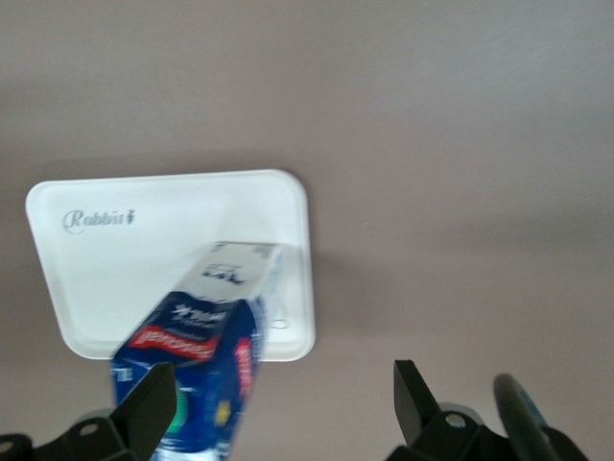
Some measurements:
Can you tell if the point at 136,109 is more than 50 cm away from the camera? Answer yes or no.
no
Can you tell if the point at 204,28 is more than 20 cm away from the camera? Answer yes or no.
yes
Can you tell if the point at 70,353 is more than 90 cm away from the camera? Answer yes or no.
no
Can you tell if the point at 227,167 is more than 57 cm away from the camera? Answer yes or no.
no
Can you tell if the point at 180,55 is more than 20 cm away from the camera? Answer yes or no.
yes
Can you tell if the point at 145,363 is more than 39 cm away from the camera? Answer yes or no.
no
